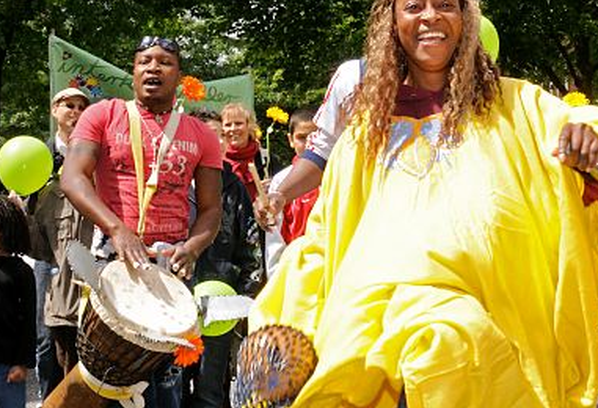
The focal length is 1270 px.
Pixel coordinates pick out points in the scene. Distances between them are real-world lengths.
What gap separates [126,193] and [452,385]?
2520mm

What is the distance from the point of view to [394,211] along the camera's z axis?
3363mm

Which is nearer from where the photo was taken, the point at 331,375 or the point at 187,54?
the point at 331,375

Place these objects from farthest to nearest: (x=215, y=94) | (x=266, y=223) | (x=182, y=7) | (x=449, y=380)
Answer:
(x=182, y=7) → (x=215, y=94) → (x=266, y=223) → (x=449, y=380)

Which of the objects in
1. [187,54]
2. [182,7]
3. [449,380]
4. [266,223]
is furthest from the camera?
[187,54]

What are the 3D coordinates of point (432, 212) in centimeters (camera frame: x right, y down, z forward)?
(34, 2, 329)

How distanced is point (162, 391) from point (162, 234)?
0.74m

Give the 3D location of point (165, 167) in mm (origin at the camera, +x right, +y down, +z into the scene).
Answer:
(-550, -152, 5235)

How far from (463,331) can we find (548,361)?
36 cm

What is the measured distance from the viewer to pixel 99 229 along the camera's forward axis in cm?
505

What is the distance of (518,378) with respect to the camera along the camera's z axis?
3095mm

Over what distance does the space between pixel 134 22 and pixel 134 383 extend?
19163mm

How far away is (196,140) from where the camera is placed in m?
5.43

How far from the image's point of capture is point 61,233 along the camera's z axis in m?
6.62

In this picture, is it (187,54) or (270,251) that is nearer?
(270,251)

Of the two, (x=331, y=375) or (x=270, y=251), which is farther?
(x=270, y=251)

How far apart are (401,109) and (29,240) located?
12.3ft

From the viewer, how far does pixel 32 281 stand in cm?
660

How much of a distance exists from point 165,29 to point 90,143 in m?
21.0

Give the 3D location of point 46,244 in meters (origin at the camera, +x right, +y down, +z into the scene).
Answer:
(-1.50, 0.24, 7.48)

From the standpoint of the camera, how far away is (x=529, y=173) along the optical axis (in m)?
3.41

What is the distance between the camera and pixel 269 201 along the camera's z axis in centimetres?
424

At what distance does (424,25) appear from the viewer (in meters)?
3.59
